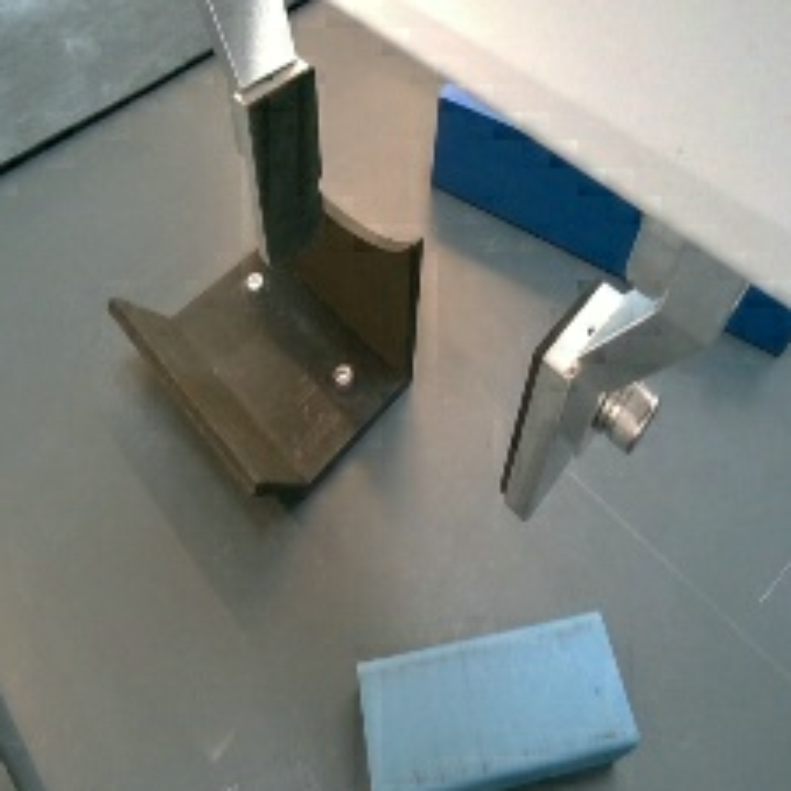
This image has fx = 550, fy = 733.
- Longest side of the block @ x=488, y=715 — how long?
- 3.8 in
